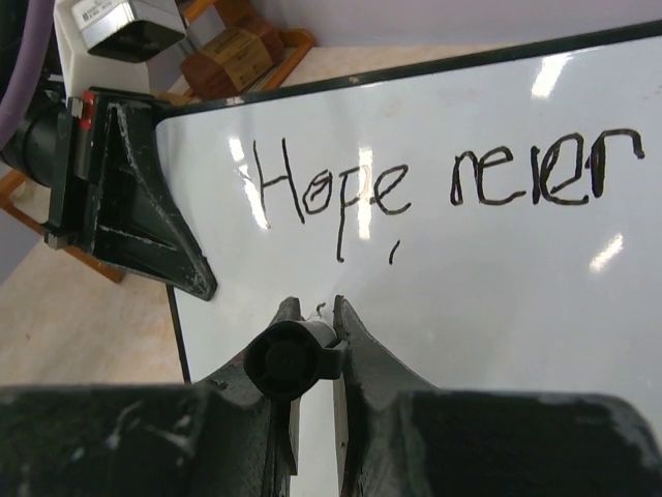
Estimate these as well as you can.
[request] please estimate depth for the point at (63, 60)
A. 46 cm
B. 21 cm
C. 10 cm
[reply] B. 21 cm
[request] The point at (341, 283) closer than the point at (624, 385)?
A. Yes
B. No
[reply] B. No
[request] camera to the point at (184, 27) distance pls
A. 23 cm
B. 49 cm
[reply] A. 23 cm
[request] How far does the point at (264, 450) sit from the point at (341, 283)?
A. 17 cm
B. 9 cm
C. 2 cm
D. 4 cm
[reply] A. 17 cm
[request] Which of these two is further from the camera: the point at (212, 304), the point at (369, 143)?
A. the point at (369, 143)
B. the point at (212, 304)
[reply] B. the point at (212, 304)
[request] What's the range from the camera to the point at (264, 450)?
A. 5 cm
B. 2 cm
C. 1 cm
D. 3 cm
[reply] A. 5 cm
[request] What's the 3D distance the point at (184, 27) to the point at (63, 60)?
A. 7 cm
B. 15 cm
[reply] A. 7 cm
